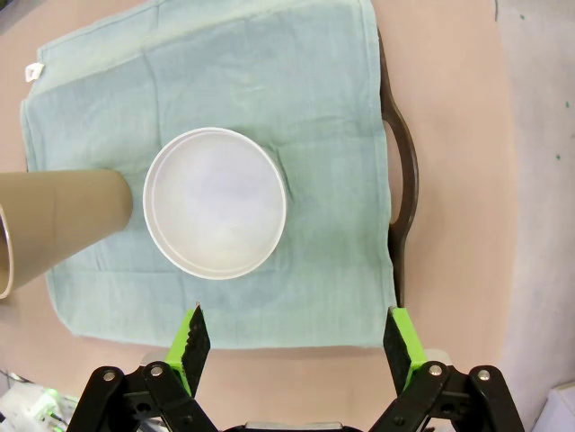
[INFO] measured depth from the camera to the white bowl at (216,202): 27.8 centimetres
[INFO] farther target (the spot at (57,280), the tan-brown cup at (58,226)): the spot at (57,280)
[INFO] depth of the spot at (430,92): 24.8 centimetres
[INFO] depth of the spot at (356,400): 32.2 centimetres
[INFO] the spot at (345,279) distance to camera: 27.7 centimetres
